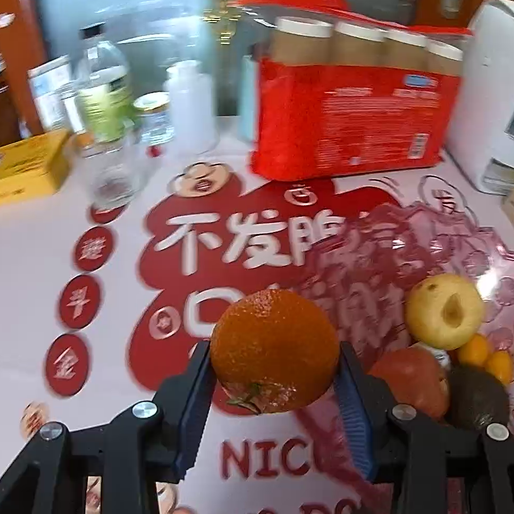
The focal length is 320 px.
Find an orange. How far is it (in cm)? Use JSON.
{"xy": [274, 349], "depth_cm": 9.2}
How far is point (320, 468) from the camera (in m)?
0.215
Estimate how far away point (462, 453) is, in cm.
6.1
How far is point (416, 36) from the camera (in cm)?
27.5
